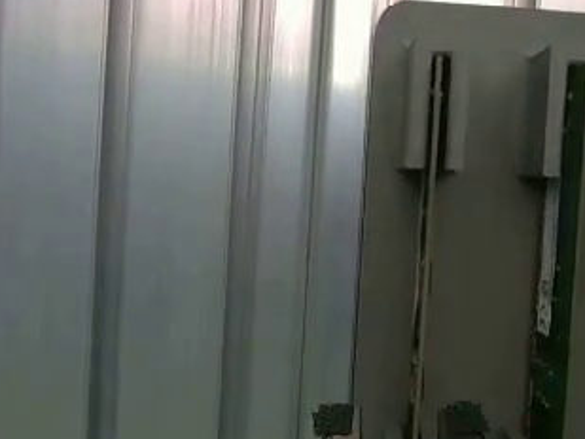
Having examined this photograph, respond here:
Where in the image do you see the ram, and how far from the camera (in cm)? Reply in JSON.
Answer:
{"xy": [421, 303], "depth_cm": 20.9}

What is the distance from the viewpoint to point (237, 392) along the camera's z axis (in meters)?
0.231

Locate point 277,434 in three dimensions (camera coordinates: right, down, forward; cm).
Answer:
(-0.4, 6.5, 23.1)

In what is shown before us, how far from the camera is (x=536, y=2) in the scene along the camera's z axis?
21.9cm

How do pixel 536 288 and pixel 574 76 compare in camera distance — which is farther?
pixel 536 288

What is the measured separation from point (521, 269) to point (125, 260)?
11.8 centimetres

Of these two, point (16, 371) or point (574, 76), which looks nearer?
point (574, 76)

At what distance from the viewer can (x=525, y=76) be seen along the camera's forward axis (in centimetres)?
21.2

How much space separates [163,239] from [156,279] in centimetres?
1.2

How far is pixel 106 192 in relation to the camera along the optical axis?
9.08 inches

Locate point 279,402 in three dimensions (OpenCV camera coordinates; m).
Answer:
(-0.004, 0.056, 0.230)

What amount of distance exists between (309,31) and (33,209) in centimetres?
9.9

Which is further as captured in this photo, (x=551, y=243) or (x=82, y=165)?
(x=82, y=165)

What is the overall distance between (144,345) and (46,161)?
0.063 meters

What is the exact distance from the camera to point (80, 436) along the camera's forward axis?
234 mm

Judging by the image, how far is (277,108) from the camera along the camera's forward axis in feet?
0.740

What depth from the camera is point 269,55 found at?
22.5 cm

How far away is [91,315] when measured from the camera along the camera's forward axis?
0.231 m
